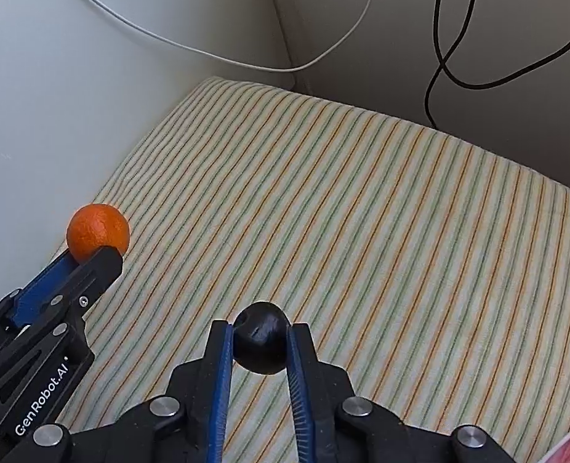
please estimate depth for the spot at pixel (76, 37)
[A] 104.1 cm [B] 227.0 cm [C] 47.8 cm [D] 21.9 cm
[D]
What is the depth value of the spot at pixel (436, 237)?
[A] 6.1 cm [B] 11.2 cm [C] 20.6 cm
[C]
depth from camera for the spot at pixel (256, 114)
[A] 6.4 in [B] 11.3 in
[B]
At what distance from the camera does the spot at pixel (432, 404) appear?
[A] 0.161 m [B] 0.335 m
[A]
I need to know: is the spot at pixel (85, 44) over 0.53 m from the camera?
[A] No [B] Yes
[A]
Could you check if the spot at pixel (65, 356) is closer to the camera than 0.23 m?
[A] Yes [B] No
[A]
